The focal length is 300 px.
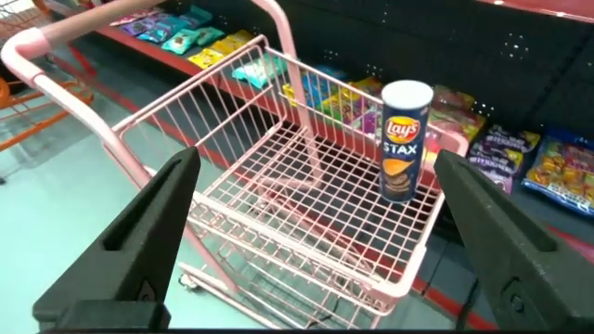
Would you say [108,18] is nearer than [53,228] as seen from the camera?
Yes

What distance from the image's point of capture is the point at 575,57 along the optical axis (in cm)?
65.6

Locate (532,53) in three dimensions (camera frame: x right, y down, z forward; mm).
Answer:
(550, -283, 695)

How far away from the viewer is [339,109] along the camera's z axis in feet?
2.766

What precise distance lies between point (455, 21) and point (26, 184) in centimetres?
184.7

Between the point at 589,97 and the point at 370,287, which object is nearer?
the point at 370,287

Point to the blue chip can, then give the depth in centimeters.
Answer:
[403, 139], 44.4 centimeters

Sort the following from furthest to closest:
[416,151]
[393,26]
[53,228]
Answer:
1. [53,228]
2. [393,26]
3. [416,151]

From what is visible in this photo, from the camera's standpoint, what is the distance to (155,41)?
3.836 feet

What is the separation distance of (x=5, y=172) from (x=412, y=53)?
6.199ft

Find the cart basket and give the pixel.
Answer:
[223, 75]

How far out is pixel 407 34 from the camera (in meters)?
0.833

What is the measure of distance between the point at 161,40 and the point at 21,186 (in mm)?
983

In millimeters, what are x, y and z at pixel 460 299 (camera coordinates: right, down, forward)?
(503, 385, 918)

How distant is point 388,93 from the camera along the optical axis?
16.87 inches

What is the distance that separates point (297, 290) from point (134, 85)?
160.6cm

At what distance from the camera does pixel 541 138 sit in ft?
2.467

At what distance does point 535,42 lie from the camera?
2.225 feet

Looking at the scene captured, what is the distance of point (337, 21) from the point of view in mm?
934
